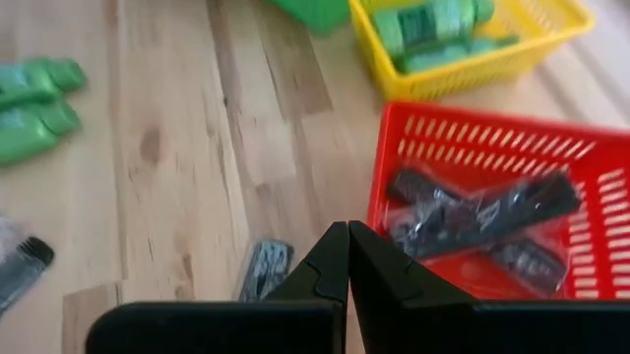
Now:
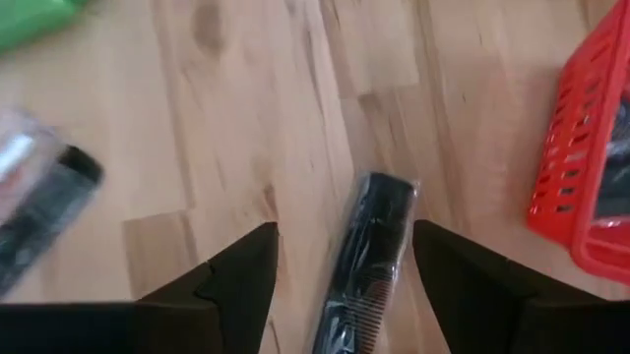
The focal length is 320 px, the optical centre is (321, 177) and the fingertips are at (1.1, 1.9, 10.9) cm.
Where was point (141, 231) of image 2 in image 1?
[78, 302]
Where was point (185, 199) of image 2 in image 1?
[120, 272]
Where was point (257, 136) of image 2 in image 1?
[180, 218]
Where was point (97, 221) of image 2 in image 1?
[43, 296]
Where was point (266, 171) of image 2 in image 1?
[185, 244]
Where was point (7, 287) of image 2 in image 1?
out of view
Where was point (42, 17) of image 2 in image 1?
[27, 146]
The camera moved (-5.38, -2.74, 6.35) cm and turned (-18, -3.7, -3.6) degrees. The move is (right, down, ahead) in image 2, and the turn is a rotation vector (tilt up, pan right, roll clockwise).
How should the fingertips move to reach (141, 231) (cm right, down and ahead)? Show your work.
Same point in image 1: (78, 302)
Lens distortion: small
Without the rotation = (78, 302) rotated by (18, 3.7, 3.6) degrees = (118, 180)
Shift in y = 180 - 231 = -51 px
Pixels from centre = 180 - 177 = 3 px
Depth = (focal length · move down - pixels from centre · move ahead) / shift = (320 · (-2.74) - 3 · 6.35) / (-51) = (-876.8 - 19.05) / (-51) = -895.85 / (-51) = 17.6 cm
Right of the camera = (x - centre x) · depth / focal length = (141 - 321) · 17.6 / 320 = -9.9 cm
Down from the camera = (y - centre y) · depth / focal length = (231 - 177) · 17.6 / 320 = 3.0 cm
From the fingertips = (right, down, depth) - fingertips = (-9.9, 3.0, 17.6) - (1.1, 1.9, 10.9) = (-11.0, 1.1, 6.7) cm
Between the fingers? no
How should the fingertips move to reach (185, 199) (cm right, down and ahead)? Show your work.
Same point in image 1: (120, 272)
Lens distortion: small
Without the rotation = (120, 272) rotated by (18, 3.7, 3.6) degrees = (152, 156)
Shift in y = 156 - 199 = -43 px
Pixels from centre = 156 - 177 = -21 px
Depth = (focal length · move down - pixels from centre · move ahead) / shift = (320 · (-2.74) - (-21) · 6.35) / (-43) = (-876.8 - (-133.35)) / (-43) = -743.45 / (-43) = 17.3 cm
Right of the camera = (x - centre x) · depth / focal length = (185 - 321) · 17.3 / 320 = -7.4 cm
Down from the camera = (y - centre y) · depth / focal length = (199 - 177) · 17.3 / 320 = 1.2 cm
From the fingertips = (right, down, depth) - fingertips = (-7.4, 1.2, 17.3) - (1.1, 1.9, 10.9) = (-8.5, -0.7, 6.4) cm
Between the fingers? no
